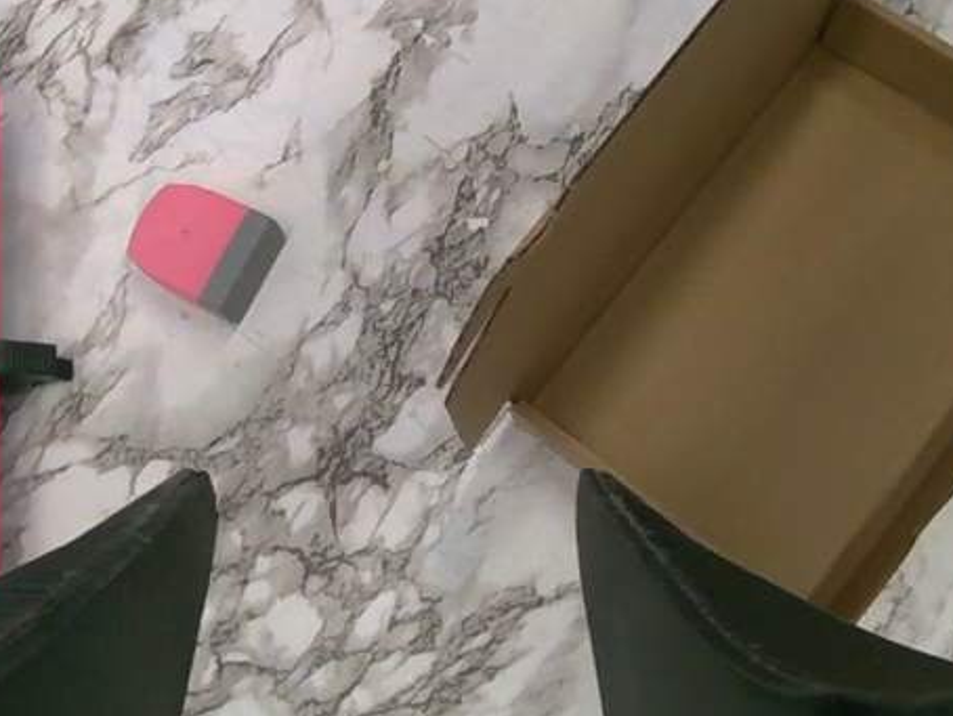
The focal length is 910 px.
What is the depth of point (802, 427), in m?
0.332
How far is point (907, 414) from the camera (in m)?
0.329
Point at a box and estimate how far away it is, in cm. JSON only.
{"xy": [790, 299], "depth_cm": 34.3}
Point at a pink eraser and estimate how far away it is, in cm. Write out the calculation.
Position in the image: (208, 242)
Edges: (140, 214), (264, 276)
Size in the image = sqrt((264 - 140)^2 + (276 - 214)^2) = 139 px
Actual size ≈ 5.5 cm
Distance from the camera = focal length * actual size / size in the image = 910 * 5.5 / 139 = 36.0 cm
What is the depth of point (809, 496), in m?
0.327
